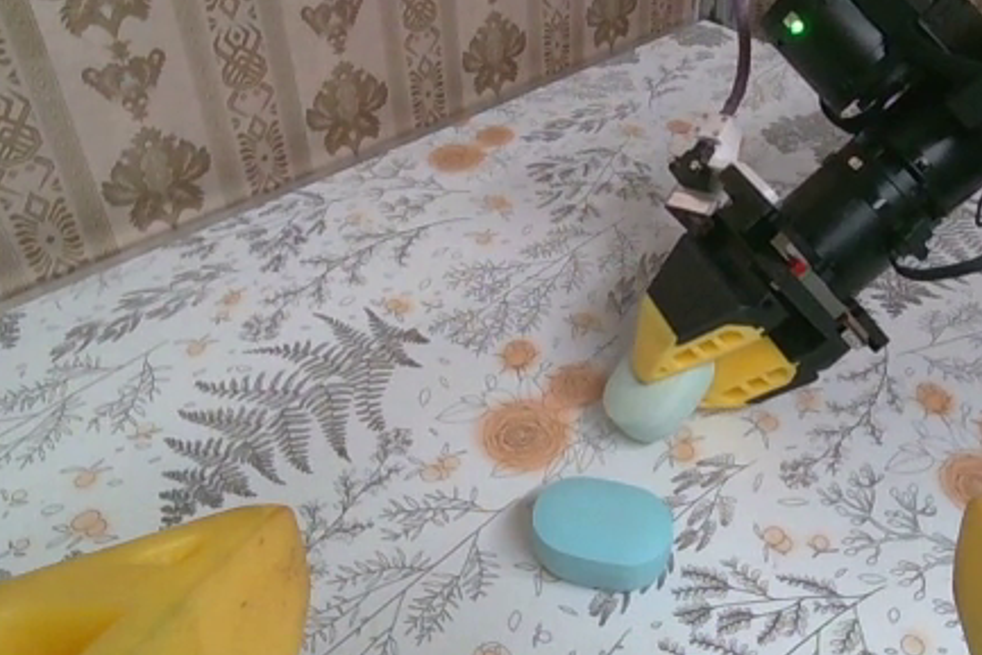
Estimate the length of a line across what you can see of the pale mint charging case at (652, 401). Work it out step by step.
Actual size ≈ 4.7 cm
Edges: (602, 397), (699, 405)
Size in pixels = √((699 - 602)² + (405 - 397)²) = 97 px
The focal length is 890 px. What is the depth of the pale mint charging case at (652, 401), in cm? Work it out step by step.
Distance from the camera = focal length · actual size / size in pixels = 890 · 4.7 / 97 = 43.1 cm
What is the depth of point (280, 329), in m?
0.490
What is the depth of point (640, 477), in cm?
41.5
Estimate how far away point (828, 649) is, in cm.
34.8
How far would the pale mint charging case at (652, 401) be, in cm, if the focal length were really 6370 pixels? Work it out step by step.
Distance from the camera = focal length · actual size / size in pixels = 6370 · 4.7 / 97 = 308.6 cm
